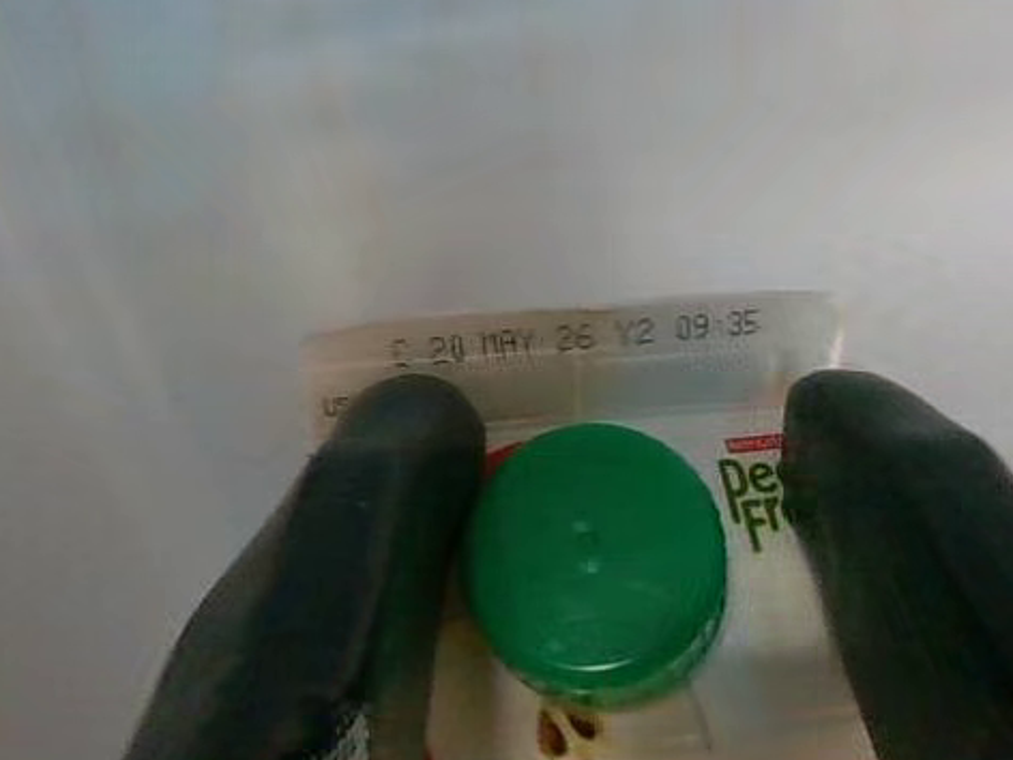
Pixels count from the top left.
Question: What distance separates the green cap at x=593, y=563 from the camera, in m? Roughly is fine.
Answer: Looks like 0.08 m.

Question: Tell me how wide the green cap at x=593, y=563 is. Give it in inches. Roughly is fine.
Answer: The green cap at x=593, y=563: about 1 in.

